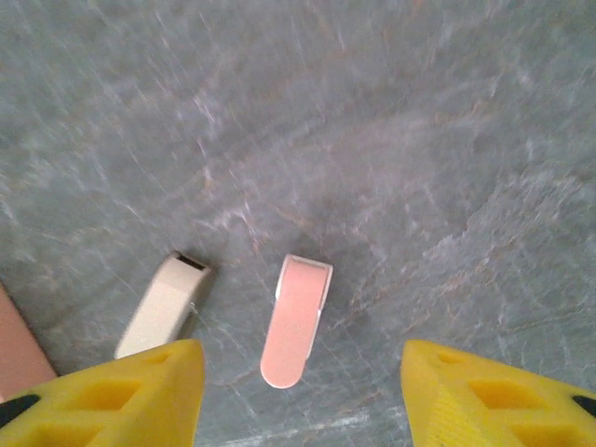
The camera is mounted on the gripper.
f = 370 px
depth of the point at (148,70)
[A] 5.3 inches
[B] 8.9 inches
[B] 8.9 inches
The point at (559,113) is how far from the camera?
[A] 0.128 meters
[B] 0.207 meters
[B] 0.207 meters
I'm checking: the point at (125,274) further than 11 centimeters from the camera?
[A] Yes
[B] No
[A] Yes
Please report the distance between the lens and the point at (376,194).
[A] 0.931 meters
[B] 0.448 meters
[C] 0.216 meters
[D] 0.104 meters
[C] 0.216 meters
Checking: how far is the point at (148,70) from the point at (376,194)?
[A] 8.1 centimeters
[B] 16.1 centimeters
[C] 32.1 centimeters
[B] 16.1 centimeters
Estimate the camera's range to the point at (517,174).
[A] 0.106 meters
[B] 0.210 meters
[B] 0.210 meters
